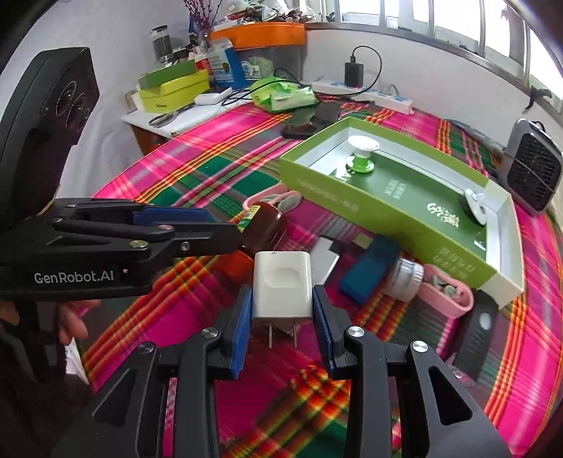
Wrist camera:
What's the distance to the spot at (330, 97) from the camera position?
approximately 0.427 metres

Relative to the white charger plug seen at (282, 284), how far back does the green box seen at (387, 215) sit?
approximately 0.030 metres

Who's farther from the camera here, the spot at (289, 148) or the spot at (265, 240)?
the spot at (289, 148)

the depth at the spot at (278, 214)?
approximately 0.144 metres

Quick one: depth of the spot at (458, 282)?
approximately 0.113 metres

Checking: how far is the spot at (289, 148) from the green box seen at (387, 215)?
approximately 0.167 metres

